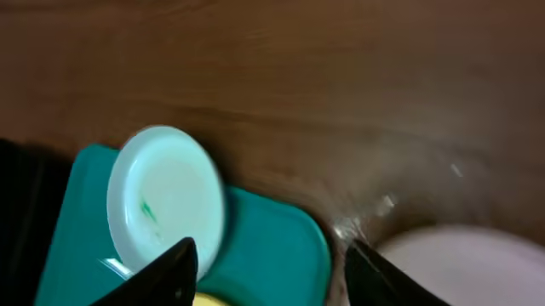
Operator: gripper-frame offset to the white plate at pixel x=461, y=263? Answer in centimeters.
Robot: 15.1 cm to the right, 10.0 cm down, 9.0 cm forward
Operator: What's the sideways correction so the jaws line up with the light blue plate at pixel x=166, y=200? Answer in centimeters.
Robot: 13.0 cm to the left
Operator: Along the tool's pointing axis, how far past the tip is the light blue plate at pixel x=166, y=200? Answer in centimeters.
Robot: 21.4 cm
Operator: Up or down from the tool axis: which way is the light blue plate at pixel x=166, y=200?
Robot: down
